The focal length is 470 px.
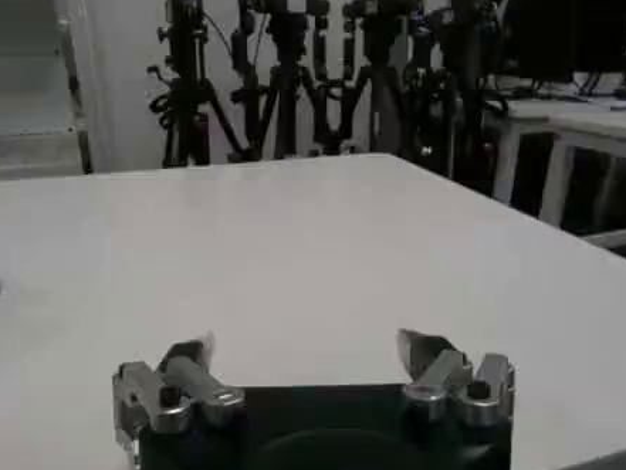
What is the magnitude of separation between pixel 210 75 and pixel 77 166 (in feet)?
2.331

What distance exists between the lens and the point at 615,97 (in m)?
1.685

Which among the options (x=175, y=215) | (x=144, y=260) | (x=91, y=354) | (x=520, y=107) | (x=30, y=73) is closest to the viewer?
(x=91, y=354)

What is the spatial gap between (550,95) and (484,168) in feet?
1.912

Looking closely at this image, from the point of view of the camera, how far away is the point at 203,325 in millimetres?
294

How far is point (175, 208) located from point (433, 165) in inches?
41.66

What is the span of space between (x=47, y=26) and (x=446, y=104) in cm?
109.7

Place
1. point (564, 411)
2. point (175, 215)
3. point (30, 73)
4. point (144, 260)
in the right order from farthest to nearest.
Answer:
point (30, 73) > point (175, 215) > point (144, 260) > point (564, 411)

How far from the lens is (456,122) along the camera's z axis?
1.390 metres

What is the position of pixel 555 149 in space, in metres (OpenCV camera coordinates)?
(0.624, -0.218, 1.230)

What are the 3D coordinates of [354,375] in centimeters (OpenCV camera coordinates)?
(2.2, 7.5, 24.9)

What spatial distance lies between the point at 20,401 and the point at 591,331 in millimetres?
322

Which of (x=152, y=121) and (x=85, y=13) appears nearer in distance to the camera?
(x=85, y=13)

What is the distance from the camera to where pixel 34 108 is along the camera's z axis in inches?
48.61

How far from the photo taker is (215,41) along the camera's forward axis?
1.525 m

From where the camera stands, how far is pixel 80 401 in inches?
8.98

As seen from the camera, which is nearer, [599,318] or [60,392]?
[60,392]

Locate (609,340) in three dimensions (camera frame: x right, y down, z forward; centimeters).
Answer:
(17.4, 6.2, 27.8)

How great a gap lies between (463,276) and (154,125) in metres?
1.350

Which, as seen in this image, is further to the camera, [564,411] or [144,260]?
[144,260]

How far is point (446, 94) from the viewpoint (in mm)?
1382

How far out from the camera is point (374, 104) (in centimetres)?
132.2

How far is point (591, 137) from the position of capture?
1.113 m
